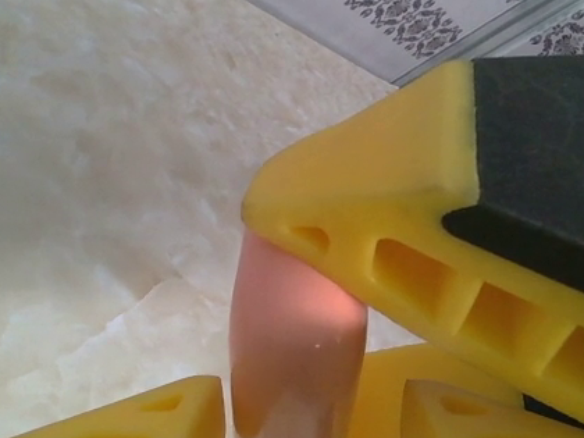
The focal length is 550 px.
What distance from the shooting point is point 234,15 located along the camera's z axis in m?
0.449

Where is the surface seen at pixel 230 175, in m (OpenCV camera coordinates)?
(-0.039, -0.028, 0.351)

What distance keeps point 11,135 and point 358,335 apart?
21.3cm

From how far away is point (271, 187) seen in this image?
82 millimetres

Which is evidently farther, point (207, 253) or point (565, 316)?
point (207, 253)

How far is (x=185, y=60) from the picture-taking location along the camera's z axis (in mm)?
367

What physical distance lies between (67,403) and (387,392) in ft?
0.479

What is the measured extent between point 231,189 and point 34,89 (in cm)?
12.8

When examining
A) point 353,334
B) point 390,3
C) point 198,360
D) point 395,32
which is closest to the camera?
point 353,334

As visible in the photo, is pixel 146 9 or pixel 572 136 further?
pixel 146 9

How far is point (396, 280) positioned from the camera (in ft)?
0.233

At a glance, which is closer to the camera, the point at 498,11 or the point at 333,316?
the point at 333,316

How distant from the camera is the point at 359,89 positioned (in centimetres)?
61.1

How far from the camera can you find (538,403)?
76mm

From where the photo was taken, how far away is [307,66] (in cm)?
52.5

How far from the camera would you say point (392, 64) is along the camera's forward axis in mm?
737

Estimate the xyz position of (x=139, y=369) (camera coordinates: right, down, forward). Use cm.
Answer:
(-6.6, 6.5, 24.0)

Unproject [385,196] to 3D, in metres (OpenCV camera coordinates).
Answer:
(0.011, -0.003, 0.064)

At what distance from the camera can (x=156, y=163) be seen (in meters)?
0.302

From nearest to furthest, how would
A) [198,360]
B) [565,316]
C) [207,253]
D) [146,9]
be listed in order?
[565,316] < [198,360] < [207,253] < [146,9]

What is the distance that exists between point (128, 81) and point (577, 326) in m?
0.294

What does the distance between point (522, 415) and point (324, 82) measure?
19.45 inches

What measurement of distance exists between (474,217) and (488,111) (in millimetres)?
19
